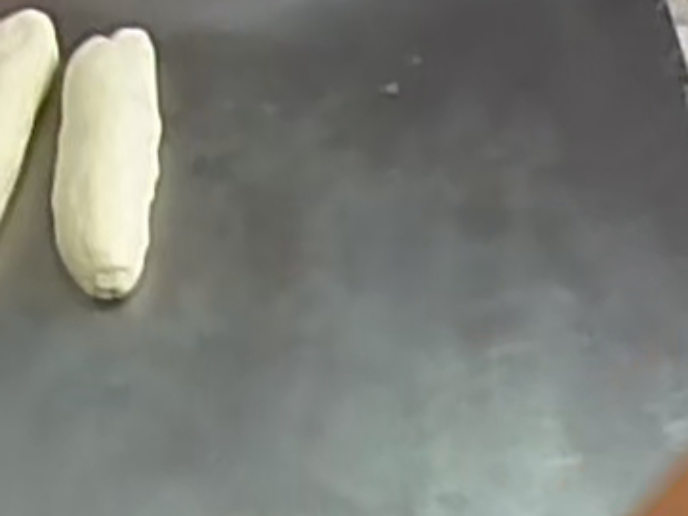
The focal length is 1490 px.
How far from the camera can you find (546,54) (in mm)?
725

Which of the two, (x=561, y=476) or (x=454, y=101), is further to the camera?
(x=454, y=101)

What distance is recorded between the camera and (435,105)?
2.317ft

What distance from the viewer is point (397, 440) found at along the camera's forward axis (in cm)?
59.3

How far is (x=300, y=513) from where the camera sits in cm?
57.5

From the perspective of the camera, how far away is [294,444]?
0.592 m

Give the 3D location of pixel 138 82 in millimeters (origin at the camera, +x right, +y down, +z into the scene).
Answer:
(-95, -81, 690)

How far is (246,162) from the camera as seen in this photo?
0.680 metres

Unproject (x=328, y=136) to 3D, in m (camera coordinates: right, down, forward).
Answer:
(-0.007, -0.056, 0.695)

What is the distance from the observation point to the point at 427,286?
2.096 ft

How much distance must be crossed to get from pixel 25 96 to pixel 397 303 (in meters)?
0.197

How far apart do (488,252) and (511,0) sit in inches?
6.15

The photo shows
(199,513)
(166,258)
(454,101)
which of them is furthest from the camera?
(454,101)

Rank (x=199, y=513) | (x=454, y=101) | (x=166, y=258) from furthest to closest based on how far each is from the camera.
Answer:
(x=454, y=101) > (x=166, y=258) > (x=199, y=513)

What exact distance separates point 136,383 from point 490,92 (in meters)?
0.222

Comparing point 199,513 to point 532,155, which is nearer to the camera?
point 199,513

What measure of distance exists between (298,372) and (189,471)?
6.2 cm

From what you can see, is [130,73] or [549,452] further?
[130,73]

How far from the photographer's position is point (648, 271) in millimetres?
631

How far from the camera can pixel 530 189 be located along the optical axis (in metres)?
0.664

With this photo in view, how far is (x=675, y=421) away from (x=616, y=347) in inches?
1.52

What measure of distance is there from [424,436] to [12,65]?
0.263 meters

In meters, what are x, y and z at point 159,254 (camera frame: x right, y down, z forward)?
(-0.080, -0.002, 0.641)
